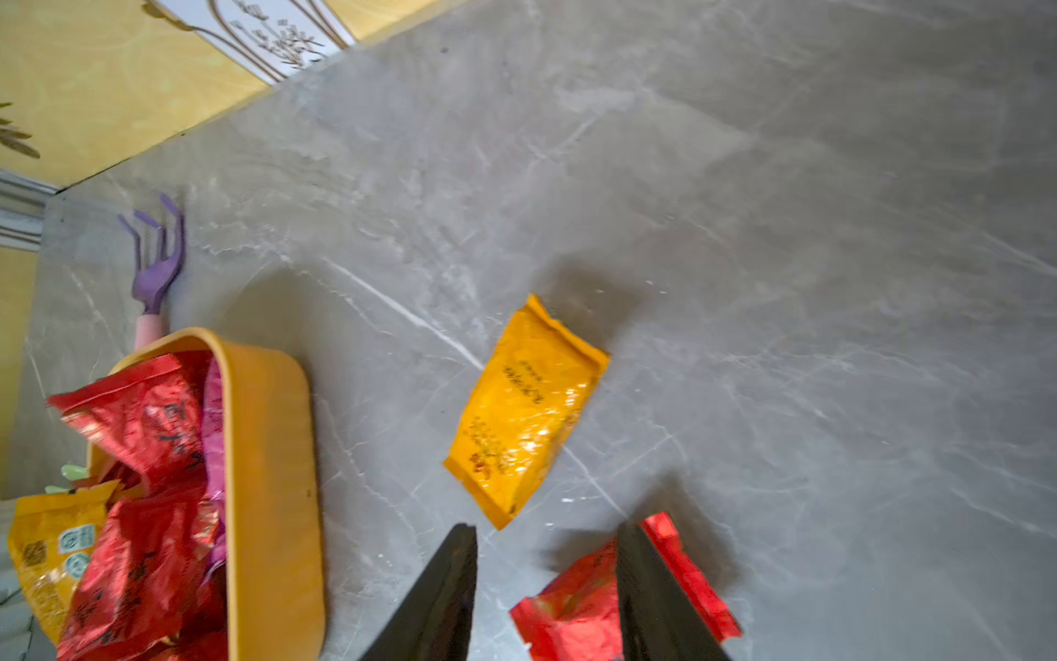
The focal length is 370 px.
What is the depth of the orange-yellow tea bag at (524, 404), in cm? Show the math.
True size: about 10.4 cm
Edges: (474, 496), (567, 329)
Size in pixels = sqrt((567 - 474)^2 + (496 - 329)^2) = 191 px
Distance from the camera = focal length * true size / size in pixels = 370 * 10.4 / 191 = 20.1 cm
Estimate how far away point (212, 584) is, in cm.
25.7
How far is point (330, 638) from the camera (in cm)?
25.9
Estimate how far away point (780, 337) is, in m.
0.189
